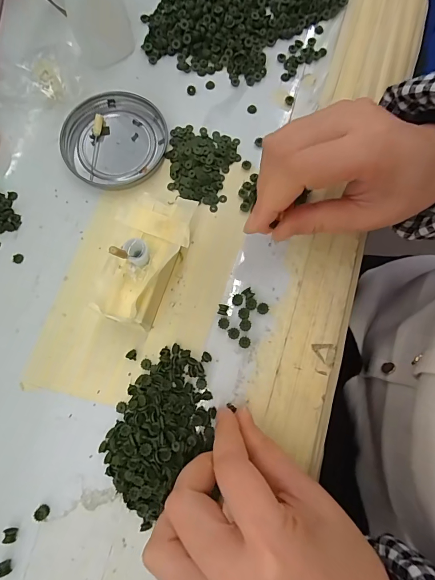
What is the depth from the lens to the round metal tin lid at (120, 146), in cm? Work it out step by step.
Opposite edges: (59, 140), (168, 140)
True span across the line of sight ~ 8.4 cm
Span in pixels = 168 - 59 = 109 px
Focal length ~ 360 px
Distance from the camera = focal length * true span / span in pixels = 360 * 8.4 / 109 = 27.7 cm
